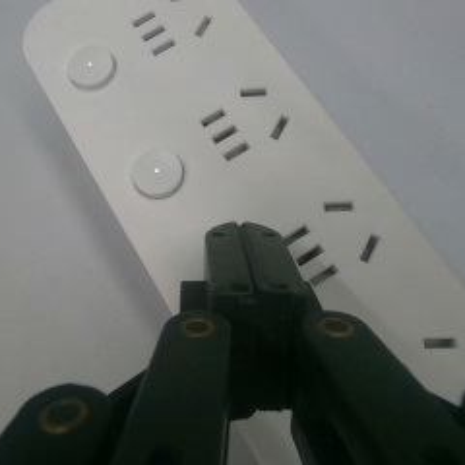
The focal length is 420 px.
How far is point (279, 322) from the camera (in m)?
0.073
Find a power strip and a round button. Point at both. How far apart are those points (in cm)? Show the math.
Power strip: pixel (212, 144), depth ≈ 11.8 cm
Round button: pixel (157, 171), depth ≈ 11.6 cm
Difference across the image ≈ 1.7 cm
Depth difference = 11.8 − 11.6 = 0.2 cm
Distance = √(difference across the image² + depth difference²) = √(1.7² + 0.2²) = 1.7 cm
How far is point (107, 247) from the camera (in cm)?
14.7
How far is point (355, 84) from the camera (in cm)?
15.4
